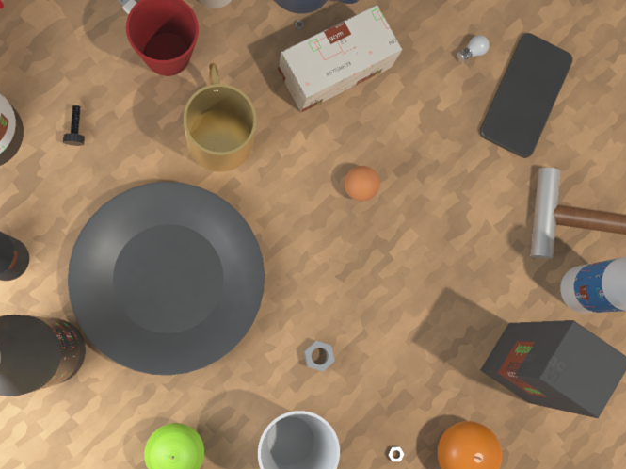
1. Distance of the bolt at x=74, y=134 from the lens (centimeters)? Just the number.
97.2
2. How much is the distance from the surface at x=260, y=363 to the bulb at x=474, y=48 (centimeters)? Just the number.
46.9
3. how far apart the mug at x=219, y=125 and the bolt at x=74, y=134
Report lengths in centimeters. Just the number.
16.8
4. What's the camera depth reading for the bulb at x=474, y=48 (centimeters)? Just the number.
104.1
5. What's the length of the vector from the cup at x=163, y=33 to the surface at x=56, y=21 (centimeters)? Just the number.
12.6
